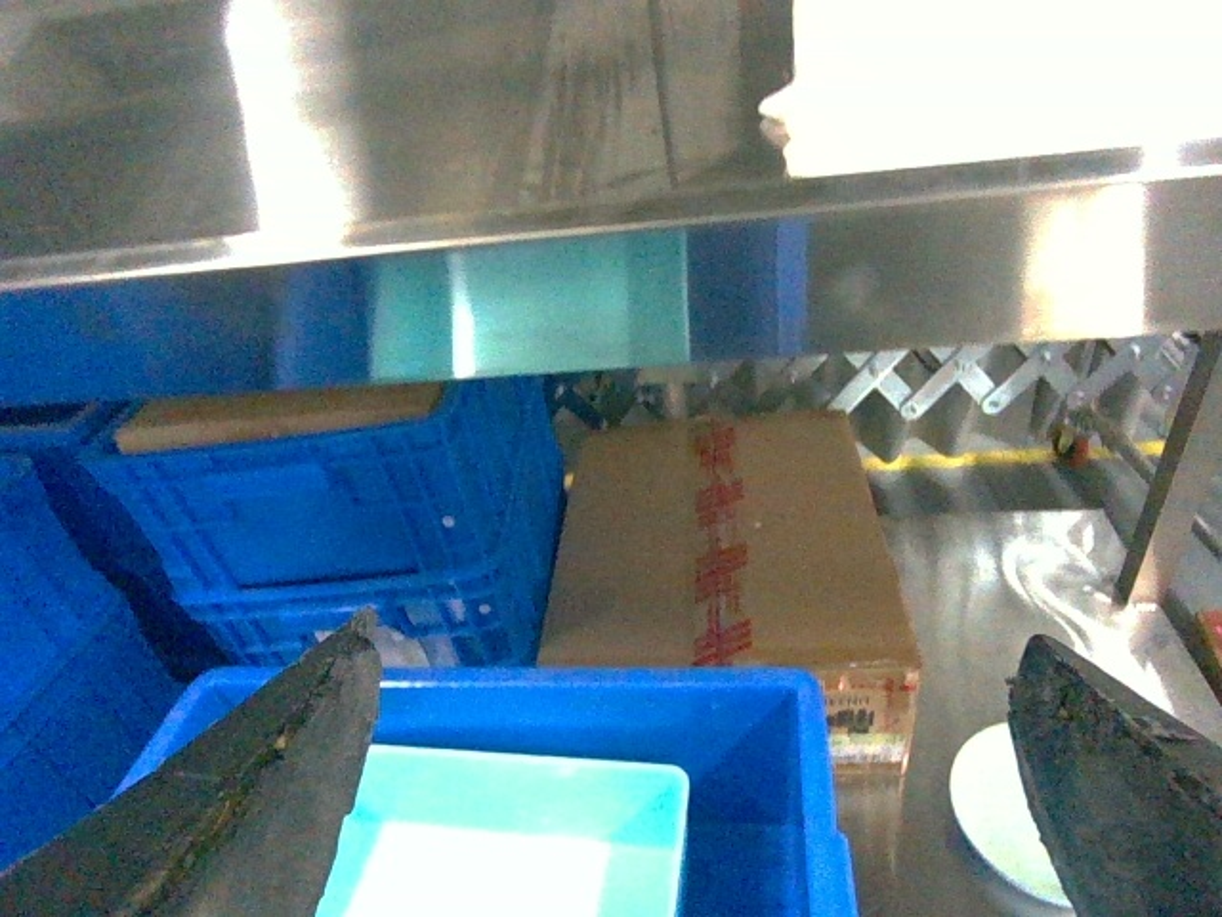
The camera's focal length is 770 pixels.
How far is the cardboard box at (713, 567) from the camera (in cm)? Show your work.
Actual size ~ 38.8 cm
Opposite edges: (563, 540), (902, 603)
Size in the image = sqrt((902 - 563)**2 + (603 - 540)**2) = 345 px
Distance from the camera = focal length * actual size / size in the image = 770 * 38.8 / 345 = 86.6 cm
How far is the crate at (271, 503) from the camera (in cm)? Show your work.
Actual size ~ 34.0 cm
Opposite edges: (139, 524), (516, 467)
Size in the image = sqrt((516 - 139)**2 + (524 - 467)**2) = 381 px
Distance from the camera = focal length * actual size / size in the image = 770 * 34.0 / 381 = 68.7 cm
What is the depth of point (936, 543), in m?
1.075
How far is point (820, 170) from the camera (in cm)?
32.8
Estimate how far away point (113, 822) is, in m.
0.066
